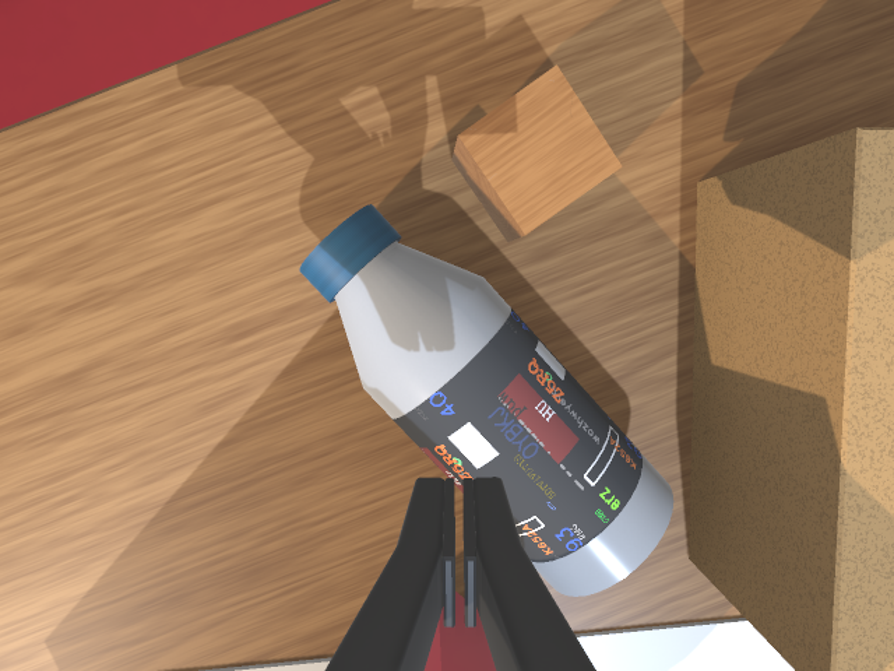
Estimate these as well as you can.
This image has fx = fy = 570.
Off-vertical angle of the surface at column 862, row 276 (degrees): 89
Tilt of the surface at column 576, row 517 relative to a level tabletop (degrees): 5
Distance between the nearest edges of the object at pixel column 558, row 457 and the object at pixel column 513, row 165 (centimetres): 1.7
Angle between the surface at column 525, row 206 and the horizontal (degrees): 0
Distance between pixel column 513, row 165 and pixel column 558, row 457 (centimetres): 8.4
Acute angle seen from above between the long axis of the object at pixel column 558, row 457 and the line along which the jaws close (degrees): 48
